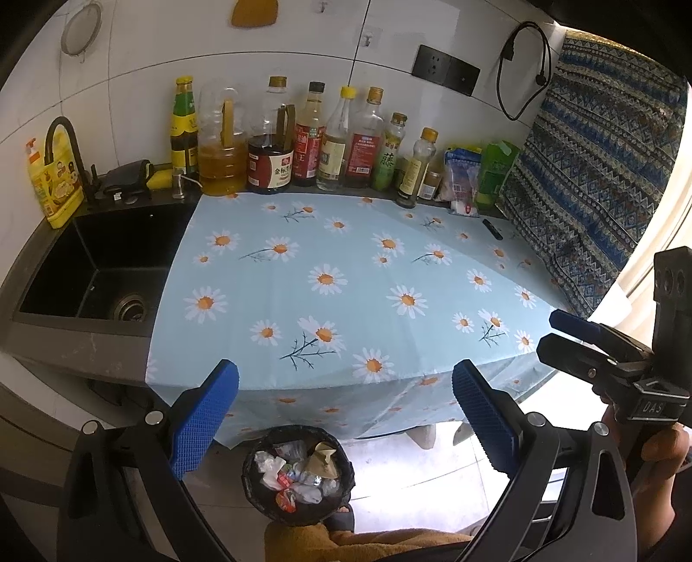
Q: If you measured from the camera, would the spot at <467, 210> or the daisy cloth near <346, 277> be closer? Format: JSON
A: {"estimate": "daisy cloth near <346, 277>"}
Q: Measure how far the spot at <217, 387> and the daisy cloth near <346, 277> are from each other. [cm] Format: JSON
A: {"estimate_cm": 34.0}
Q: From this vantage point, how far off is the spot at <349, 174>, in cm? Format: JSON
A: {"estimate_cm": 58.8}
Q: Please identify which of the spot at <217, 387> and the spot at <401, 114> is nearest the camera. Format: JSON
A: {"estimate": "spot at <217, 387>"}
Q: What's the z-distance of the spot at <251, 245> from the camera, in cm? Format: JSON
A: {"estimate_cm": 42.8}
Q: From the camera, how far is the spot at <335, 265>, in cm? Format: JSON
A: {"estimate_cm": 43.3}
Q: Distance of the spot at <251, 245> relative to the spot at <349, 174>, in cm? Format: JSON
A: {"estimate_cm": 30.3}
